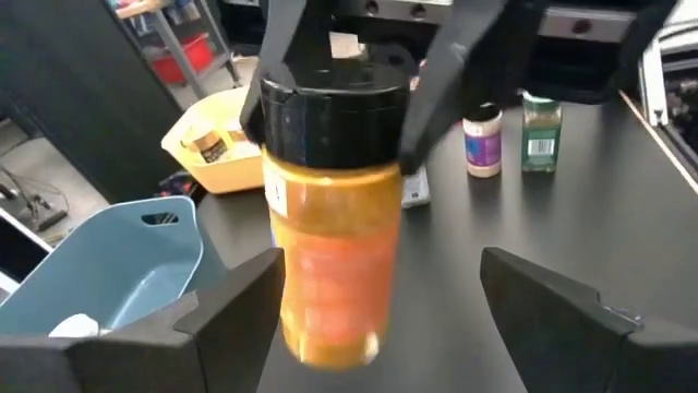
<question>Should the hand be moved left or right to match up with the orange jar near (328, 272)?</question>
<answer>Left</answer>
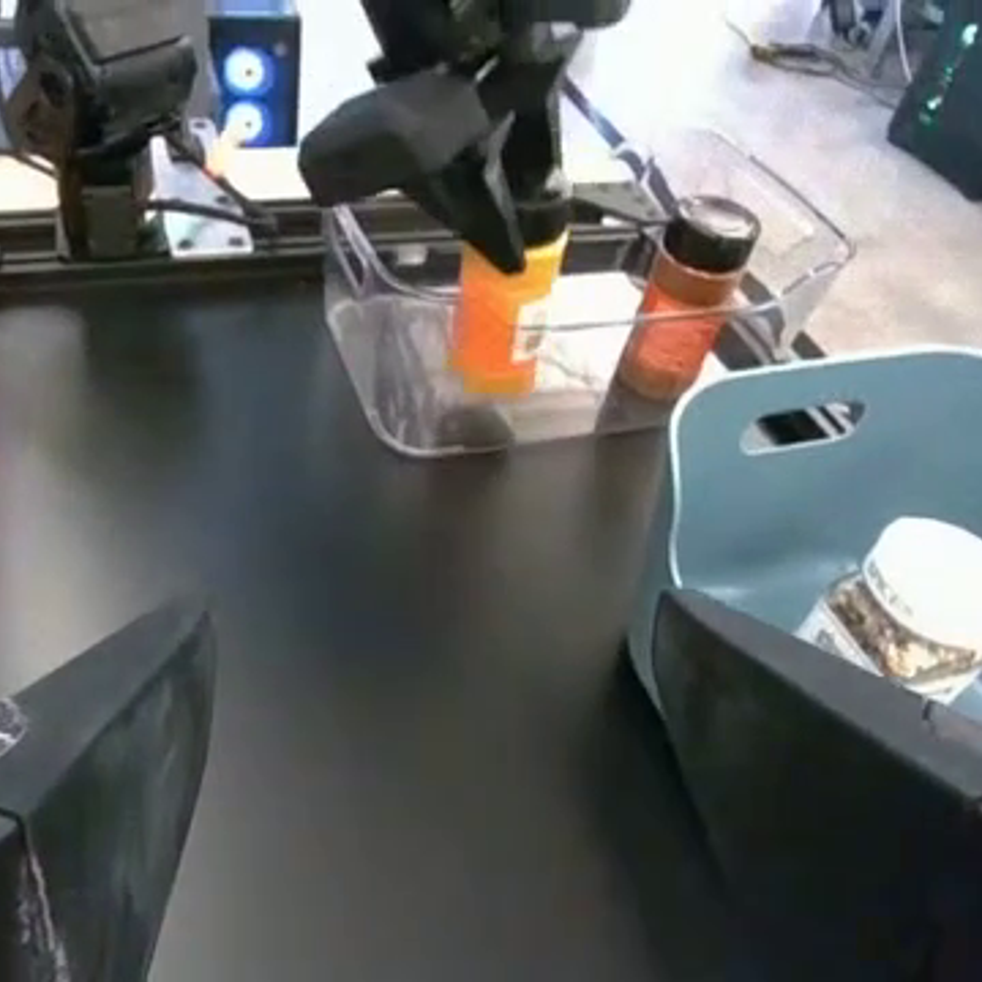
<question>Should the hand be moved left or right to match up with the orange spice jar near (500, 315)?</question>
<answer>Right</answer>
